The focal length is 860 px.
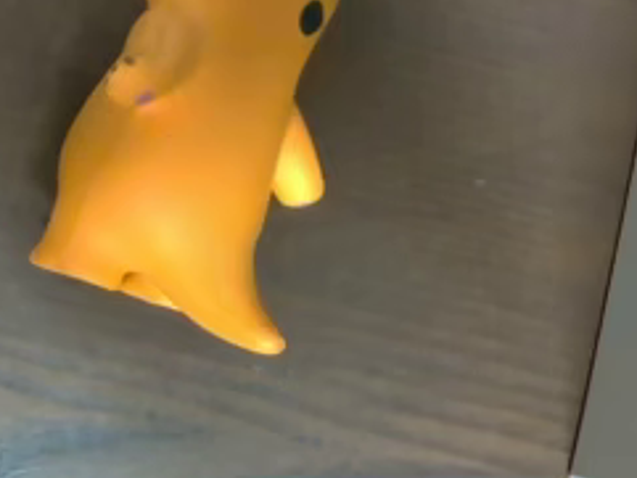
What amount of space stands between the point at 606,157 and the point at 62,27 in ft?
0.64

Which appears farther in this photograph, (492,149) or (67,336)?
(492,149)

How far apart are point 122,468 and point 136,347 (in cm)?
4.0

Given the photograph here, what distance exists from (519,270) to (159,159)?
5.77 inches

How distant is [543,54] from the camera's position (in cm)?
32.0

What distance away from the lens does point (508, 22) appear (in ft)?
1.04

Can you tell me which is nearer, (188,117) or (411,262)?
(188,117)

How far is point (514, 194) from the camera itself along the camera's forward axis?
12.30 inches

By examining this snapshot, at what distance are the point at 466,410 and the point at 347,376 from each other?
0.145 ft

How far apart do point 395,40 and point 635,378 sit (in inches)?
5.42

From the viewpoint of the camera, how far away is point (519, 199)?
0.31 metres

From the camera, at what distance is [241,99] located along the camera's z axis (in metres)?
0.23

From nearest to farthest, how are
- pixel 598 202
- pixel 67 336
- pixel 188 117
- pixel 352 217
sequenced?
pixel 188 117 → pixel 67 336 → pixel 352 217 → pixel 598 202

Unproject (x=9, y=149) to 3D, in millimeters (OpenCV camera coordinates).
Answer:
(-101, -29, 273)

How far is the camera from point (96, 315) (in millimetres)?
275

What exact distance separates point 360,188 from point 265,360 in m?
0.07

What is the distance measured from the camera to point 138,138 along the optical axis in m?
0.22

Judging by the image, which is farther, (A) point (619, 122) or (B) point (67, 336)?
(A) point (619, 122)

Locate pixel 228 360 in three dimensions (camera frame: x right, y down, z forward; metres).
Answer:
(-0.030, 0.041, 0.283)

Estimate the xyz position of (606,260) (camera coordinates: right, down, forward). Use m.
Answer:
(0.101, 0.008, 0.318)

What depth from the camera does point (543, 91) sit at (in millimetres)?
318

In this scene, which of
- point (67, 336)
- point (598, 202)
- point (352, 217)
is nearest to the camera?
point (67, 336)

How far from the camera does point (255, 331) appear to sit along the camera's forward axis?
0.746ft
